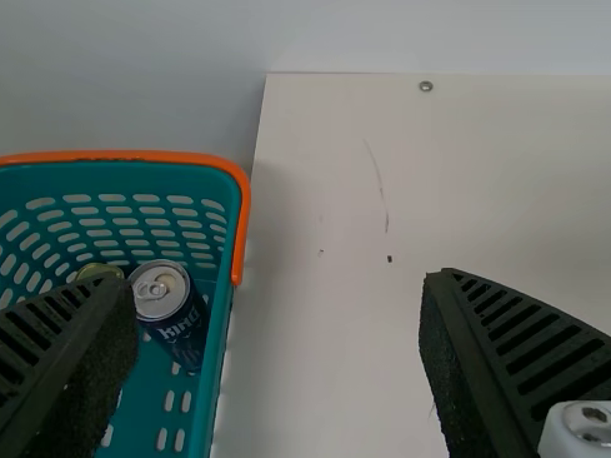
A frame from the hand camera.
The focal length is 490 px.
The estimated depth of the dark can @ (173, 312) from the camera is 38cm.
Looking at the spot at pixel (55, 419) and the spot at pixel (16, 84), what sits nearer the lens is the spot at pixel (55, 419).
The nearer to the camera, of the spot at pixel (591, 25) and the spot at pixel (436, 427), is the spot at pixel (436, 427).
Looking at the spot at pixel (496, 138) and the spot at pixel (300, 378), the one further back is the spot at pixel (496, 138).
The vector from the spot at pixel (496, 138) to the dark can @ (173, 312) has a length of 34cm.
The spot at pixel (367, 192) sits 44cm from the camera.
In the real scene, the spot at pixel (367, 192) and the spot at pixel (300, 378) are separated by 18cm, point to point.
